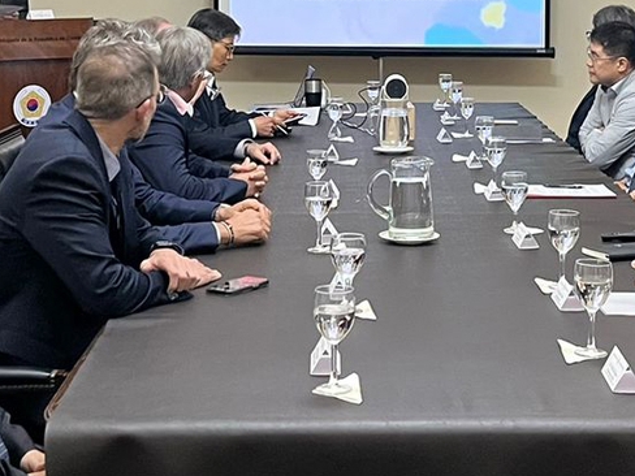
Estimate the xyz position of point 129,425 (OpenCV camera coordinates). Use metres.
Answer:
(-0.28, 0.28, 2.41)

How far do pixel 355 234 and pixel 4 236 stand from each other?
0.88 meters

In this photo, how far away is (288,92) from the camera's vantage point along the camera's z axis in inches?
412

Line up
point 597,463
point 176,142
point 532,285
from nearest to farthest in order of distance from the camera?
point 597,463 → point 532,285 → point 176,142

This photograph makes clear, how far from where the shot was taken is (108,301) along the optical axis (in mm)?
3239

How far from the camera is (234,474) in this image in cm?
239

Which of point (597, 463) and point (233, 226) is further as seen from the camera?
point (233, 226)

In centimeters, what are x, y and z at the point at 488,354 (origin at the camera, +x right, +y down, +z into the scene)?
(30, 20, 281)

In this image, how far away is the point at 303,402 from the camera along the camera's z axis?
2513 millimetres

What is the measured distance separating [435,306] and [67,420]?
103cm

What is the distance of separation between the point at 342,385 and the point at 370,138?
451 cm

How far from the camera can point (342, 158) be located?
622 centimetres

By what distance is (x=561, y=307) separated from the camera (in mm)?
3208

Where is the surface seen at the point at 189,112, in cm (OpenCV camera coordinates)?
(-43, -42, 551)

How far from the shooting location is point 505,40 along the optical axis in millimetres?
10159

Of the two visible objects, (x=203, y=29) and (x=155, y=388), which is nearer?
(x=155, y=388)

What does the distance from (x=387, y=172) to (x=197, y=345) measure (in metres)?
2.58

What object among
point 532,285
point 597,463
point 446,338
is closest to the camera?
point 597,463

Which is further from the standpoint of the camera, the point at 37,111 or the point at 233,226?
the point at 37,111

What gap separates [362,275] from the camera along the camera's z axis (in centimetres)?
361

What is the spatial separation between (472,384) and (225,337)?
554 millimetres

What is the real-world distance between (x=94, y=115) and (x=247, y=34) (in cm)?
666

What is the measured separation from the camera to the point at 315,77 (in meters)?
9.08
